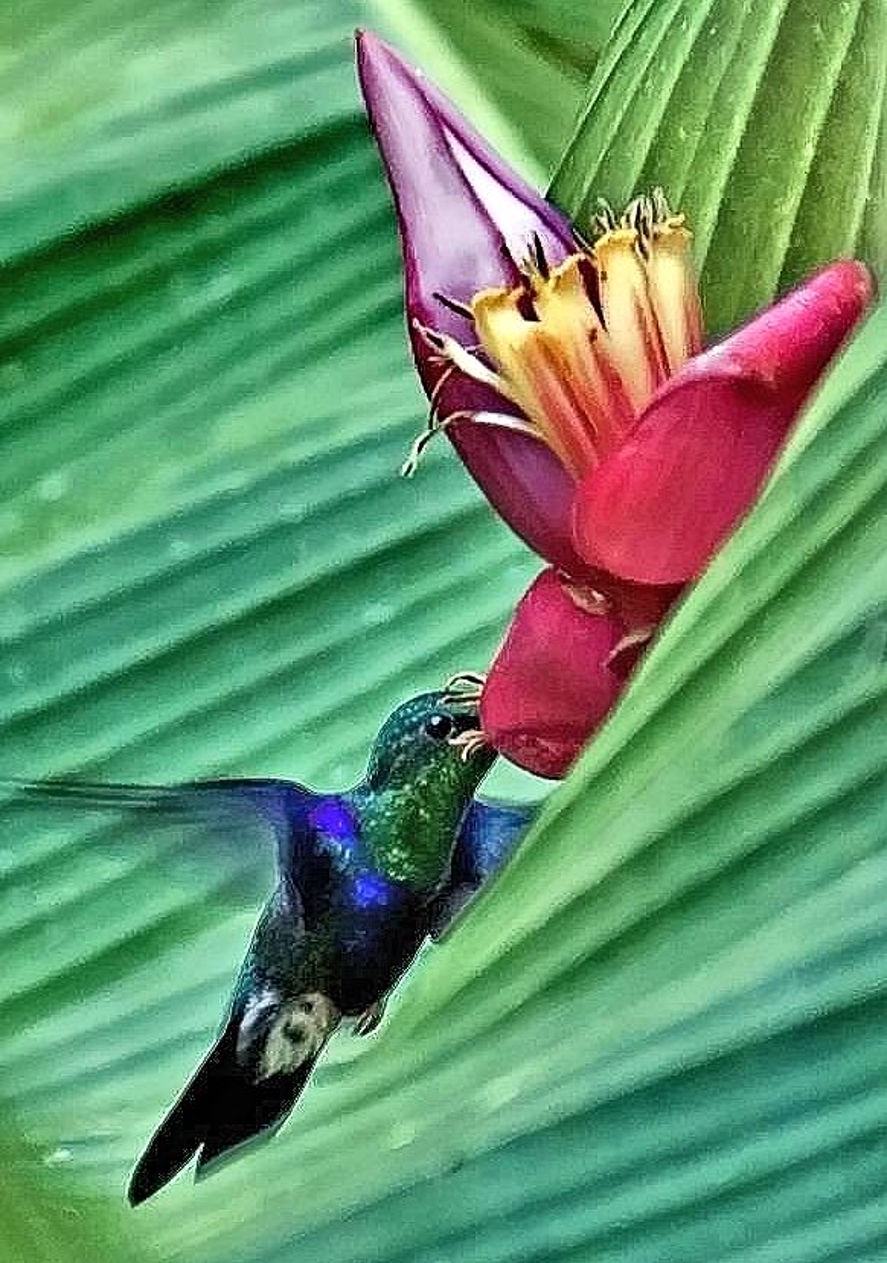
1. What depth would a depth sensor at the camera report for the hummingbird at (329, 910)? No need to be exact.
roughly 0.34 meters
